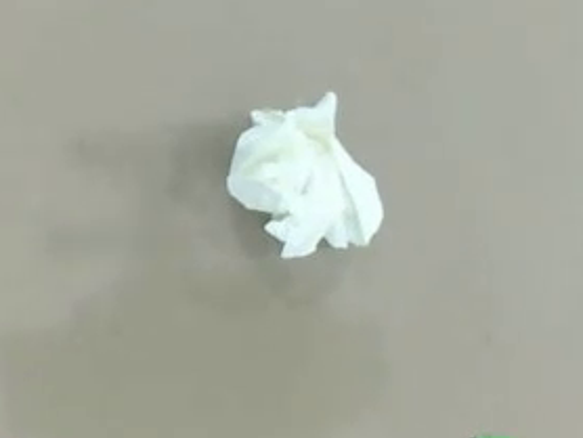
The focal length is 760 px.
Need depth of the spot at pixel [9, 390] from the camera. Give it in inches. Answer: 11.7
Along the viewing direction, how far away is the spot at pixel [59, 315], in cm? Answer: 30.3
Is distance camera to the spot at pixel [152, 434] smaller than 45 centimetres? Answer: Yep.
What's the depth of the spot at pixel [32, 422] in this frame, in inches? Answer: 11.8
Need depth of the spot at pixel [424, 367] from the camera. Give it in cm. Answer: 32.9
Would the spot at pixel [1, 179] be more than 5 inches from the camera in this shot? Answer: Yep.
